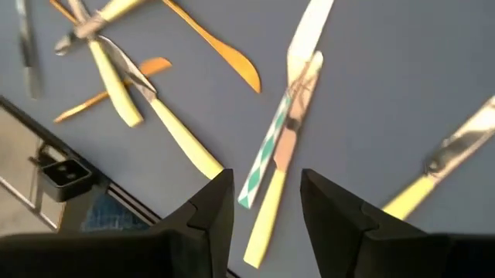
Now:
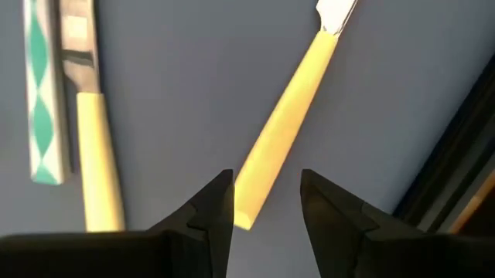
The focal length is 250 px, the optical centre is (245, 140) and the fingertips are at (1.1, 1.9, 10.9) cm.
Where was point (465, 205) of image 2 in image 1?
out of view
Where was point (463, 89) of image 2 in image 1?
out of view
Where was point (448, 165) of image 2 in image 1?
out of view
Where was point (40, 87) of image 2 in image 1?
[261, 163]
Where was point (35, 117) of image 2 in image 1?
[252, 175]
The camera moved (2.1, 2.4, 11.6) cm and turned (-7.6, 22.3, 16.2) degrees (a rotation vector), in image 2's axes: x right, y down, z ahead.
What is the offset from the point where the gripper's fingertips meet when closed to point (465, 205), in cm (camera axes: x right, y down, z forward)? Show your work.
Match in image 1: out of view, so can't triangulate
Depth by eye: about 14.7 cm
Right of the camera: about 13.1 cm
Down from the camera: about 3.9 cm
From the fingertips = (right, down, depth) - fingertips = (13.1, 3.9, 14.7) - (1.1, 1.9, 10.9) = (12.0, 2.0, 3.8) cm
Between the fingers? no
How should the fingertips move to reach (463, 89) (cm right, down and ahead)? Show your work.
Match in image 1: out of view, so can't triangulate
Depth by eye: about 13.1 cm
Right of the camera: about 11.6 cm
Down from the camera: about -2.7 cm
From the fingertips = (right, down, depth) - fingertips = (11.6, -2.7, 13.1) - (1.1, 1.9, 10.9) = (10.5, -4.6, 2.2) cm
Between the fingers? no
